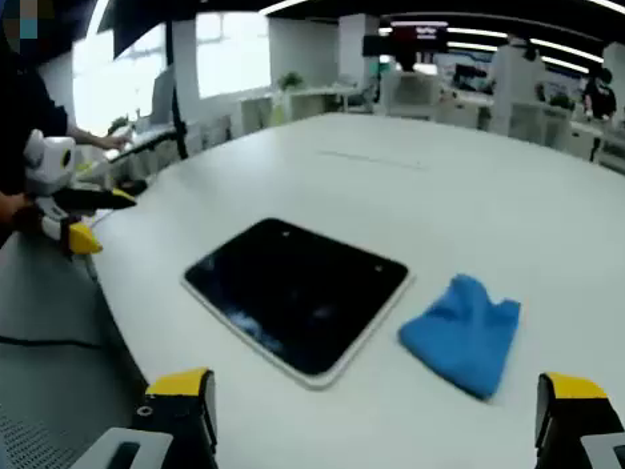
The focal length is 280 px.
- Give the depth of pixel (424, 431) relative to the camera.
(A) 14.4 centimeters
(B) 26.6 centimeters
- (A)
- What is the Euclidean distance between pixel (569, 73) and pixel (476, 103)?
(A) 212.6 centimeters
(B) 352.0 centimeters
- (B)
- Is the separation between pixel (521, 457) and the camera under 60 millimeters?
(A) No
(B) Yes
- (A)
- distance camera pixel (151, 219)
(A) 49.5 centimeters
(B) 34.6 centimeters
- (A)
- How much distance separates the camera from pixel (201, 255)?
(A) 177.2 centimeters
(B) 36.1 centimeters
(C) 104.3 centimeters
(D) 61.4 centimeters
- (B)
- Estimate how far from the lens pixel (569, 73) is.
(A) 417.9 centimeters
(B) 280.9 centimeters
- (B)
